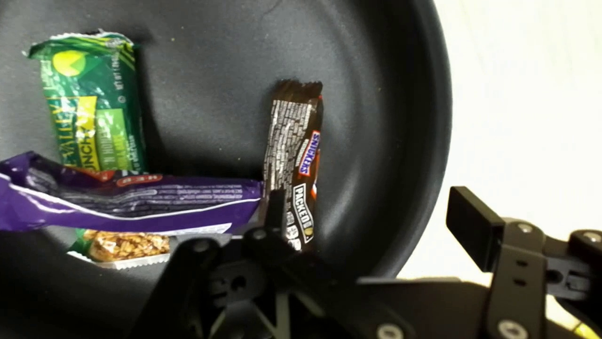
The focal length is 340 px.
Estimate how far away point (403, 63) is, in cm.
19.1
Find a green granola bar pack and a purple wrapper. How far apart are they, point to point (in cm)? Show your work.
Green granola bar pack: pixel (88, 62), depth ≈ 17.2 cm
Purple wrapper: pixel (111, 200), depth ≈ 17.1 cm
Difference in the image plane ≈ 7.0 cm
Depth difference = 17.2 − 17.1 = 0.1 cm
Straight-line distance = √(difference in the image plane² + depth difference²) = √(7.0² + 0.1²) = 7.0 cm
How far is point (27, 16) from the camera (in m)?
0.181
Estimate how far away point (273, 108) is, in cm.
20.1
